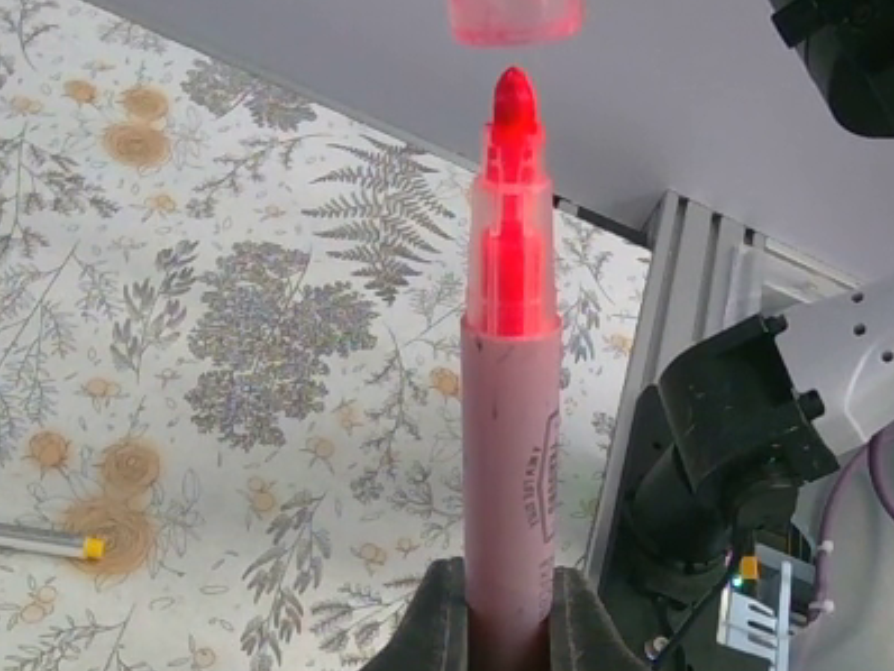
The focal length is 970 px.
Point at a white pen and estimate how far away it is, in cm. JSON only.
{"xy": [7, 537], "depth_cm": 43.5}
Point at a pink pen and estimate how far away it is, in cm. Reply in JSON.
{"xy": [511, 319], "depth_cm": 10.0}
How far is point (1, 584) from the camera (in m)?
0.431
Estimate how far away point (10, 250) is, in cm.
52.9
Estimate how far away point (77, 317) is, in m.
0.521
